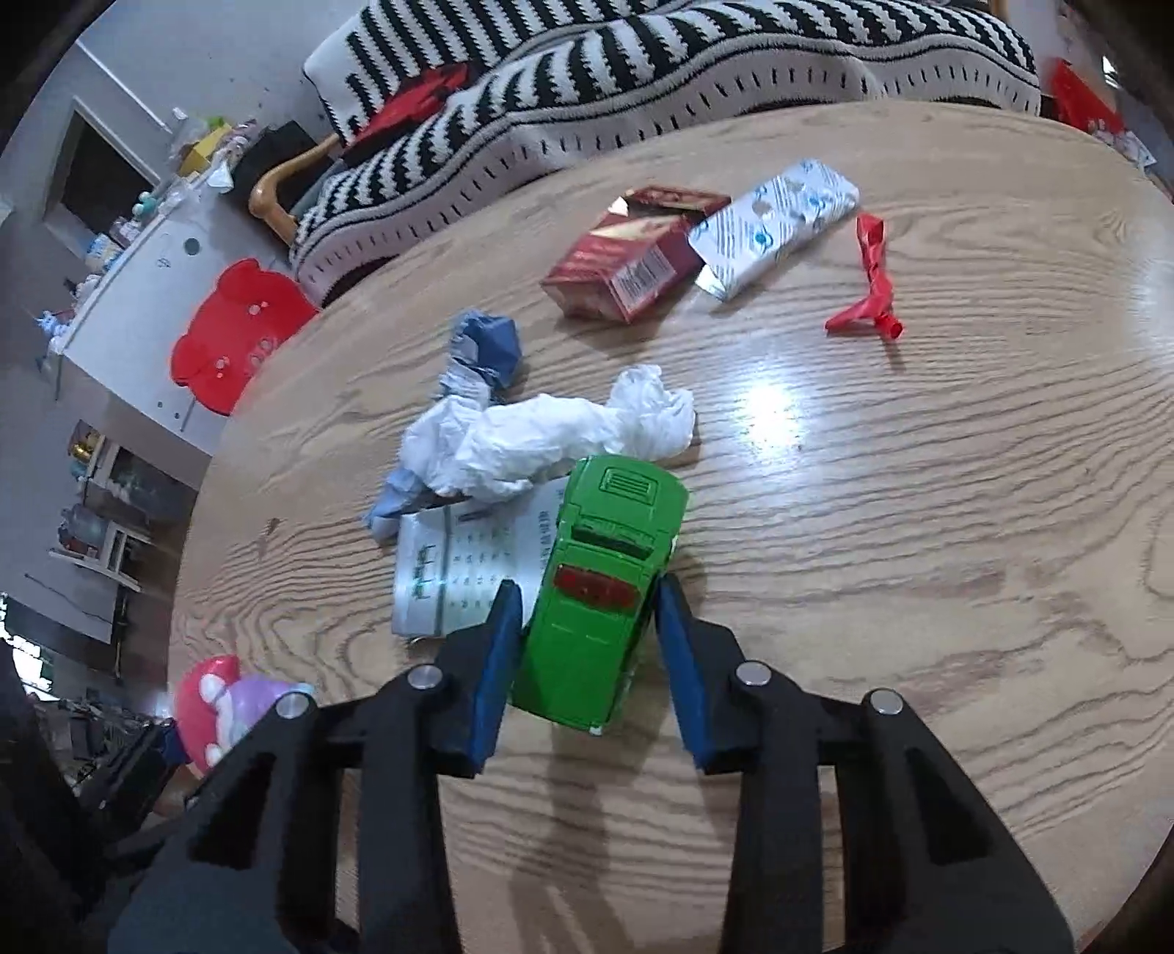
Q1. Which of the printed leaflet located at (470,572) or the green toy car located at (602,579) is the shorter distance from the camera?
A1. green toy car

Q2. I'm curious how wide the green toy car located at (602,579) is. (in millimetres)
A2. 29

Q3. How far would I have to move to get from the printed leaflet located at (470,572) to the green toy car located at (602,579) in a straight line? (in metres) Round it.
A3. 0.07

